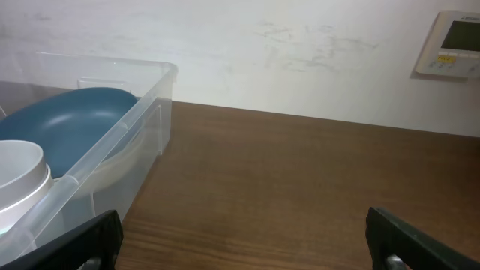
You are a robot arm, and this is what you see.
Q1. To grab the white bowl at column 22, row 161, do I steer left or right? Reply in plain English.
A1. Should be left.

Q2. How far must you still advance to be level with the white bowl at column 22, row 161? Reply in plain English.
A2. Around 94 mm to go.

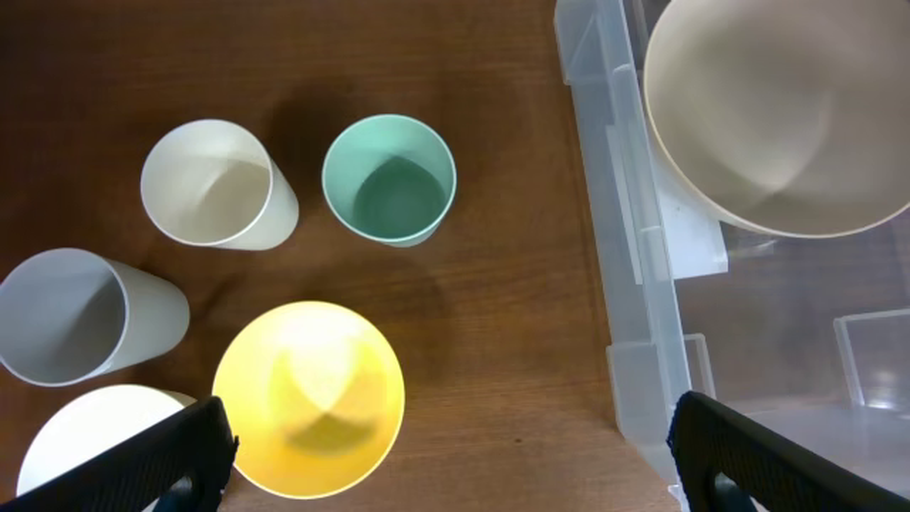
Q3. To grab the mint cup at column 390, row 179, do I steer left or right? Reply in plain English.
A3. Should be left.

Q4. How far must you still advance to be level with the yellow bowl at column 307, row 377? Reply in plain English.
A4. Around 188 mm to go.

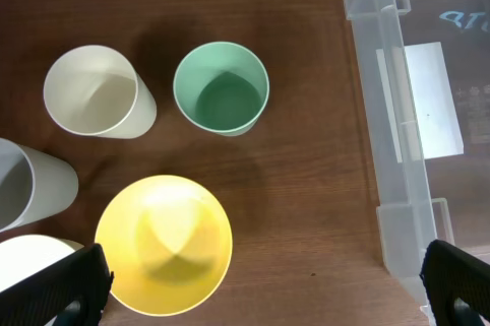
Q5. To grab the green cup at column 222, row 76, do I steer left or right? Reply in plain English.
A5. Should be left.

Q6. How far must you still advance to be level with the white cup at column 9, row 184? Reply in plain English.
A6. Around 194 mm to go.

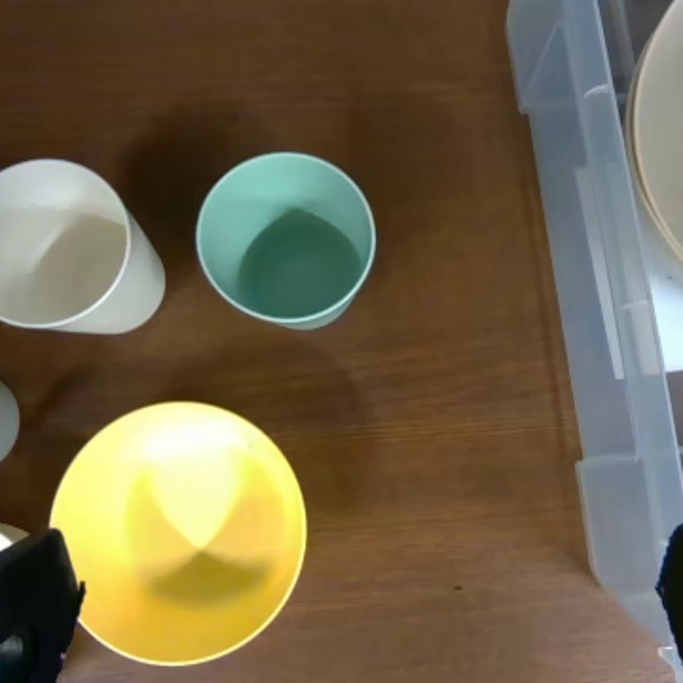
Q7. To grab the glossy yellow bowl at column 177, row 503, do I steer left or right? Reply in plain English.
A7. Should be left.

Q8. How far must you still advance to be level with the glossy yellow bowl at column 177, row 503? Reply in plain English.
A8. Around 188 mm to go.

